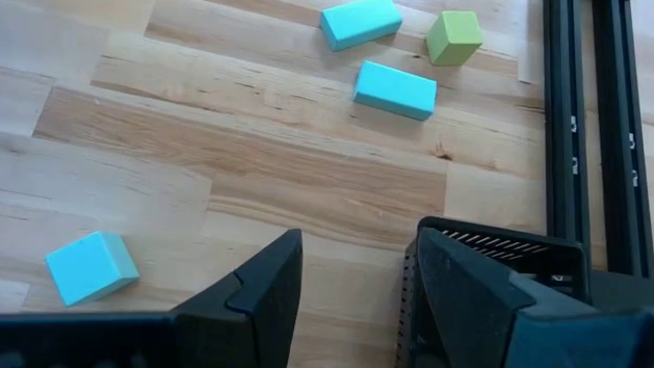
- Could you estimate how far pixel <328, 154> is from the camera? I need it in cm. Roughly is fine. Number only.
= 26
- What's the spatial distance between pixel <83, 112> and pixel <616, 54>? I need it in cm. Roughly is fine. Number only.
= 44
- Camera-wise, pixel <484, 261> or pixel <478, 129>, which is closer?
= pixel <484, 261>
- What's the camera's distance to pixel <456, 19>? I need it in cm. Roughly is fine. Number only.
= 27
- Depth to pixel <420, 156>, please. I need it in cm. Roughly is fine. Number only.
= 27
